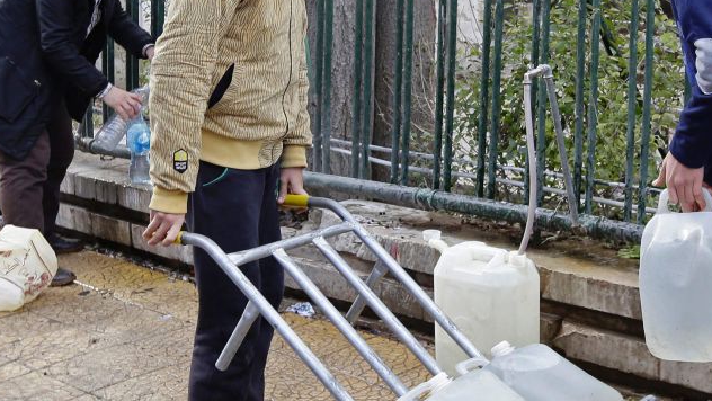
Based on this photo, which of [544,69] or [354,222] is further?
[544,69]

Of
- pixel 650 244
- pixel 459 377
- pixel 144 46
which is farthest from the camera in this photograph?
pixel 144 46

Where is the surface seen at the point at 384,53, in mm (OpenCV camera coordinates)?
(144, -737, 5891)

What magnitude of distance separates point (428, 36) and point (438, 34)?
0.88 metres

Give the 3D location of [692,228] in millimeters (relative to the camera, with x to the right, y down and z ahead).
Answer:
(930, 76, 3269)

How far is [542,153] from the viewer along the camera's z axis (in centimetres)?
490

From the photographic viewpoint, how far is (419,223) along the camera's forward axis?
17.5ft

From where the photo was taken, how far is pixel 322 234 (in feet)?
10.5

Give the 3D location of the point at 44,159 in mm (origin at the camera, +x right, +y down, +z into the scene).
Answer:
(-1581, -209, 5956)

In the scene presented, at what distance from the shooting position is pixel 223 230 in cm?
331

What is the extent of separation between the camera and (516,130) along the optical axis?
5.11 m

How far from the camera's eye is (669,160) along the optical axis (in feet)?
10.3

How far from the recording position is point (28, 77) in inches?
228

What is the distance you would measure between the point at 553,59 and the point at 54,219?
2976 mm

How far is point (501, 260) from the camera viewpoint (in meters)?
3.69

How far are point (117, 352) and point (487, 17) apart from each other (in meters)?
2.10

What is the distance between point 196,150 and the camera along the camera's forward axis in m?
3.15

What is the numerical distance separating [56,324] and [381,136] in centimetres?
185

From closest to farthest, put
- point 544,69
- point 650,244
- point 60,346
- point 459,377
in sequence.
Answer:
point 459,377 → point 650,244 → point 544,69 → point 60,346

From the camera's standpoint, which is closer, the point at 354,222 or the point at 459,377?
the point at 459,377

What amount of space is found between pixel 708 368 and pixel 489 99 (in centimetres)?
153

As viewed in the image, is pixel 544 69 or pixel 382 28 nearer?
pixel 544 69

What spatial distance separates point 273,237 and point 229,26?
76cm
